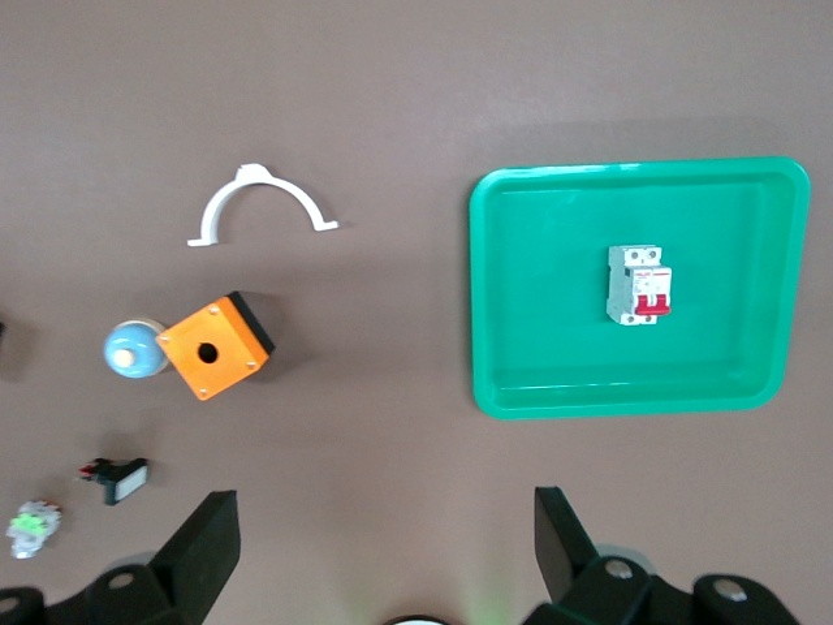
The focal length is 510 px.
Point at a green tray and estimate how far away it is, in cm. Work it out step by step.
Position in the image: (551, 357)
Opposite edges: (471, 295), (797, 281)
Apparent size = √((797 − 471)² + (295 − 281)²) = 326 px
Physical size ≈ 33.0 cm
Depth = focal length × physical size / apparent size = 510 × 33.0 / 326 = 51.6 cm
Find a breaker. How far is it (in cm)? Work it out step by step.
Position in the image: (641, 279)
Opposite edges: (609, 285), (670, 285)
Apparent size = 670 − 609 = 61 px
Physical size ≈ 6.0 cm
Depth = focal length × physical size / apparent size = 510 × 6.0 / 61 = 50.2 cm
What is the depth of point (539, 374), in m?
0.559
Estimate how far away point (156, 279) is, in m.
0.533
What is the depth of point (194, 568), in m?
0.119
